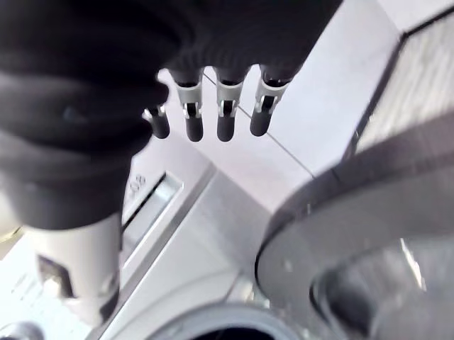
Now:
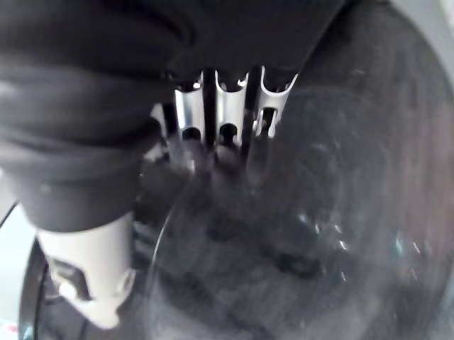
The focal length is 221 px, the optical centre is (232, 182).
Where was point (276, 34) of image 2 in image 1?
on the gripper
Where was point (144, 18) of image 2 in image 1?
on the gripper
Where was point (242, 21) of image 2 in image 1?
on the gripper
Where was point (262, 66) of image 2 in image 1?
on the gripper
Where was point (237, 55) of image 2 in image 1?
on the gripper
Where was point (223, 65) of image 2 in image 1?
on the gripper
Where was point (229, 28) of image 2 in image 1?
on the gripper
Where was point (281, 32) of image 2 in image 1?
on the gripper
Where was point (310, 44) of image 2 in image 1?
on the gripper
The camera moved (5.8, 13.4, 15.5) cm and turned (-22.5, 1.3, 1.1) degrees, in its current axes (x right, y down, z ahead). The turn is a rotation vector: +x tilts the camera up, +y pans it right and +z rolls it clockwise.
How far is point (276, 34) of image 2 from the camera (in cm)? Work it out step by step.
Same point in image 1: it moves with the camera, so can't triangulate
Estimated depth: about 5.5 cm
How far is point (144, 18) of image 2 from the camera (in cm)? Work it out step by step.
Same point in image 1: it moves with the camera, so can't triangulate
Estimated depth: about 6.5 cm
